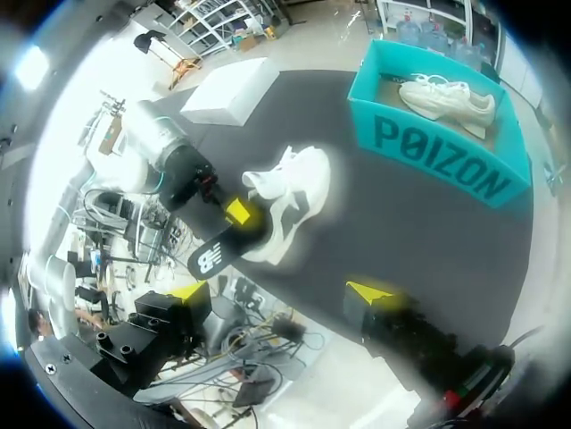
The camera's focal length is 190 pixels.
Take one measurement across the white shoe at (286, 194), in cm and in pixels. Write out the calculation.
Actual span ≈ 21.7 cm
Opposite edges: (286, 150), (287, 250)
Span in pixels = √((287 − 286)² + (250 − 150)²) = 100 px
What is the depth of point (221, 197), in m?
0.313
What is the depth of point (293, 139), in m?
0.488
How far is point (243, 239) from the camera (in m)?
0.329
